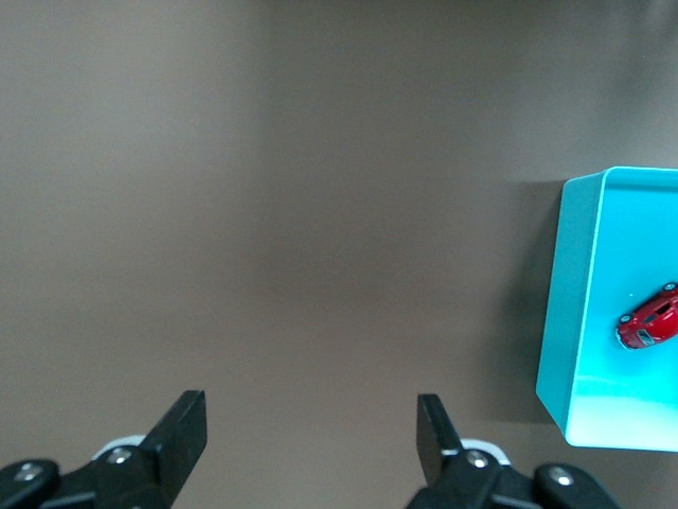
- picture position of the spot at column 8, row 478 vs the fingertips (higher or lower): lower
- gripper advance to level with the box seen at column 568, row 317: 0.32 m
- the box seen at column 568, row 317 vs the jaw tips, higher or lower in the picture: higher
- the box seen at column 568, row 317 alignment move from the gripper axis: right: 0.29 m; down: 0.05 m
